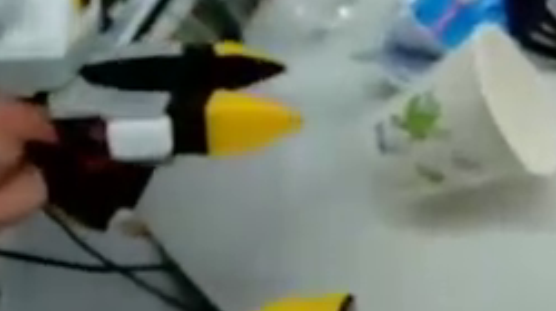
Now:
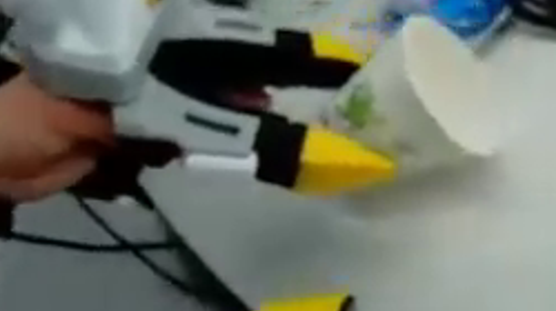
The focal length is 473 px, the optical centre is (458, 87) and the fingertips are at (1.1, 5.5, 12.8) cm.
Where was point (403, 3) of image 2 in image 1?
[407, 33]
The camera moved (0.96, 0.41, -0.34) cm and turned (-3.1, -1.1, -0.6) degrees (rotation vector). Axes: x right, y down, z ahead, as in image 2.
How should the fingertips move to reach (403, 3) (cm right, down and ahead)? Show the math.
Match in image 1: (407, 33)
Lens distortion: small
Corrected for the turn = (407, 33) rotated by (3.1, 1.1, 0.6) degrees = (417, 7)
Disparity in x = 417 - 403 = 14 px
Pixels from centre = 417 - 458 = -41 px
Depth = (focal length × move right - pixels from centre × move ahead) / disparity = (473 × 0.96 - (-41) × (-0.34)) / 14 = (454.08 - 13.94) / 14 = 440.14 / 14 = 31.4 cm
Right of the camera = (x - centre x) × depth / focal length = (403 - 458) × 31.4 / 473 = -3.7 cm
Down from the camera = (y - centre y) × depth / focal length = (3 - 87) × 31.4 / 473 = -5.6 cm
From the fingertips = (right, down, depth) - fingertips = (-3.7, -5.6, 31.4) - (1.1, 5.5, 12.8) = (-4.8, -11.1, 18.6) cm
Between the fingers? no
